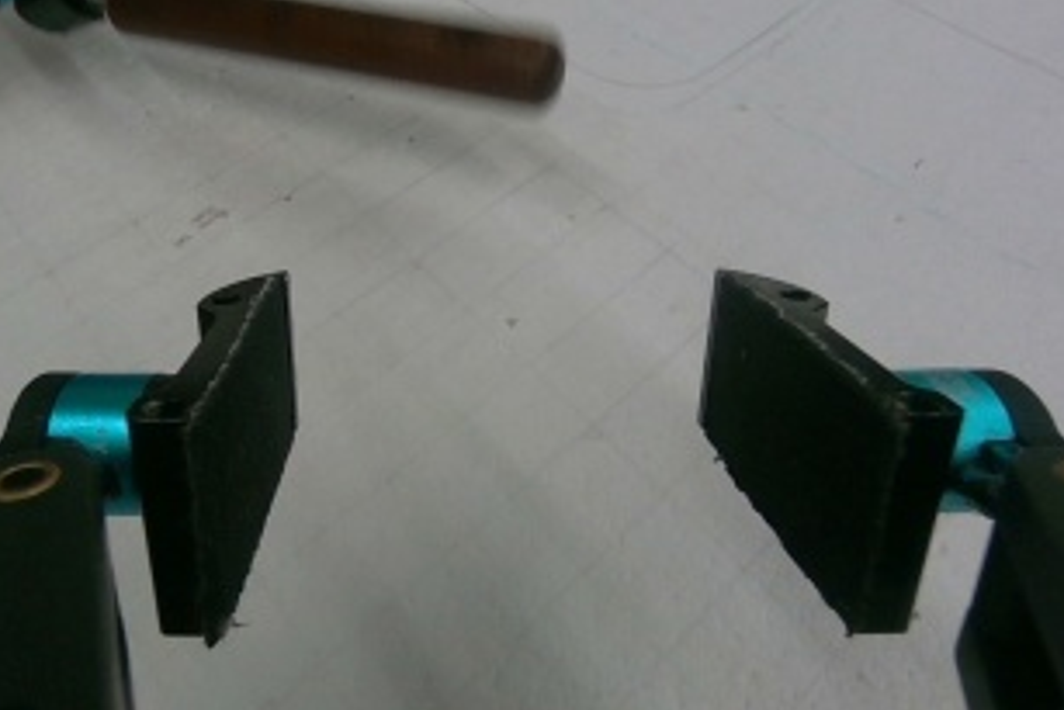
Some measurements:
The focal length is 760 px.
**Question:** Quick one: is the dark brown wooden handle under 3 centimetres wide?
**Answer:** yep

